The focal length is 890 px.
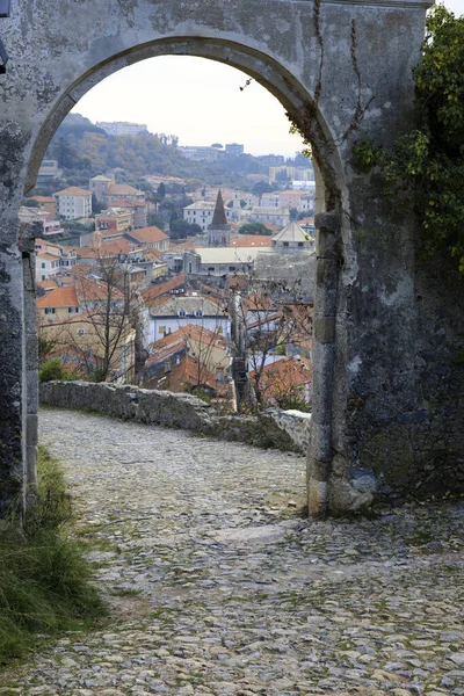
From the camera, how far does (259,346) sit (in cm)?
1980

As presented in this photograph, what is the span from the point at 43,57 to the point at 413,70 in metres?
2.65

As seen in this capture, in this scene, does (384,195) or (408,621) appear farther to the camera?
(384,195)

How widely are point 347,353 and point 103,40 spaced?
2806mm

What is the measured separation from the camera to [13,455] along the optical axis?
19.3ft

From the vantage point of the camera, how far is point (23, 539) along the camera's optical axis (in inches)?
222

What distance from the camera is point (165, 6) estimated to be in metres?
5.97

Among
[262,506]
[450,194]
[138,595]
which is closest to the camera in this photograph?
[138,595]

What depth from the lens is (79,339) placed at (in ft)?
107

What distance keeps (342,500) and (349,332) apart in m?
1.29

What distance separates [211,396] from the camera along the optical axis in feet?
68.1

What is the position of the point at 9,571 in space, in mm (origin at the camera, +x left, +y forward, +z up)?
(1219, 4859, -1225)

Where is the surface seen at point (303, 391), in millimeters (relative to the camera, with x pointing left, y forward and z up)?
(-1412, 17531, -861)

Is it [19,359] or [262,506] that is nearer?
[19,359]

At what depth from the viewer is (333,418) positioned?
22.2ft

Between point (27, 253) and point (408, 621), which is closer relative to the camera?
point (408, 621)

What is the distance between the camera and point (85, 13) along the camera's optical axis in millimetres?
5801

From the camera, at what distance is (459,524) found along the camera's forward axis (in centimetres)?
651

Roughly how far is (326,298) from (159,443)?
5.29m

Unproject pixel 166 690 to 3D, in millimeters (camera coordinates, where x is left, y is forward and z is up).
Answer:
(280, 3781, -1463)

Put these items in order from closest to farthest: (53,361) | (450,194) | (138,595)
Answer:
1. (138,595)
2. (450,194)
3. (53,361)

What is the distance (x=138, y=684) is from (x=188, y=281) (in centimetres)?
6089

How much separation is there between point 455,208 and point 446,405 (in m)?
1.59
